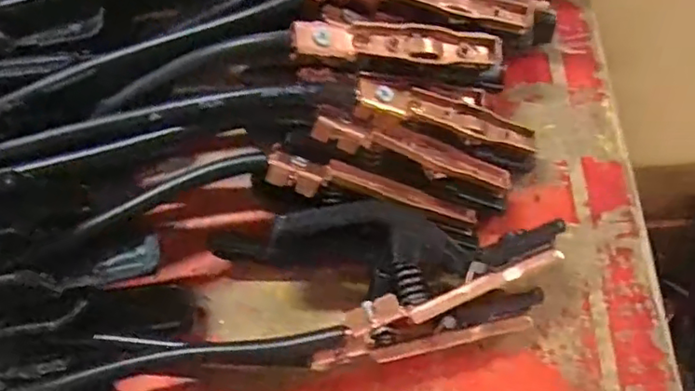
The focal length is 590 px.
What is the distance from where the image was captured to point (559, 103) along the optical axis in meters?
0.315

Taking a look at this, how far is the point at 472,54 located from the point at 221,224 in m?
0.145

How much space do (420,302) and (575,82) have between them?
0.525 ft

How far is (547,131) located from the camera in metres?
0.309

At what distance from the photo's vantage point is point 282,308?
0.280 metres

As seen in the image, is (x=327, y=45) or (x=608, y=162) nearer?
(x=327, y=45)

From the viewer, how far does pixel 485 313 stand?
0.255 metres

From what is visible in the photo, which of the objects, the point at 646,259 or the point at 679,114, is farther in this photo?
the point at 679,114

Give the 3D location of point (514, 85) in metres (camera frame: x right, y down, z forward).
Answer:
(0.090, -0.059, 0.320)

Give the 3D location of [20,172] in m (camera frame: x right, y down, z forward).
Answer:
(-0.129, -0.009, 0.234)

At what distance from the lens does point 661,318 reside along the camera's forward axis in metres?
0.270

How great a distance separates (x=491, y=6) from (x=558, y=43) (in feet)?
0.196

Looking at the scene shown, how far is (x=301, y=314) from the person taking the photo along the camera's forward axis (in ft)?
0.913

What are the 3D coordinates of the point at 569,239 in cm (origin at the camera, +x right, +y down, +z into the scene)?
(10.6, 2.1, 28.5)

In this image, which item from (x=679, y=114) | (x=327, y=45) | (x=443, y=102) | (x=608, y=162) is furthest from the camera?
(x=679, y=114)

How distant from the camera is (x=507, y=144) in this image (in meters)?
0.280

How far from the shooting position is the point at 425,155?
0.875ft

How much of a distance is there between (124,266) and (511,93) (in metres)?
0.212

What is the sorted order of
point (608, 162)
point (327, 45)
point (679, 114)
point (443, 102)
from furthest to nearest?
1. point (679, 114)
2. point (608, 162)
3. point (443, 102)
4. point (327, 45)

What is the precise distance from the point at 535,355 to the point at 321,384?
0.096 metres

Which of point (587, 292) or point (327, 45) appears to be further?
point (587, 292)

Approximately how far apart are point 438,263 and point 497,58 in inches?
4.00

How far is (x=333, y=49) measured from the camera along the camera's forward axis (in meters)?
0.250
